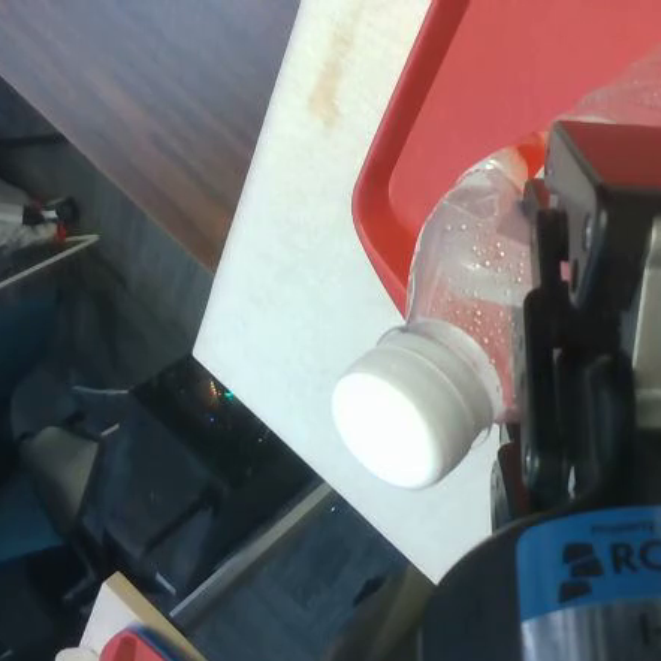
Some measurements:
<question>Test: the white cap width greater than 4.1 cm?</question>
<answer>Nope</answer>
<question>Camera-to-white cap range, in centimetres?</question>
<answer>About 18.2 cm</answer>
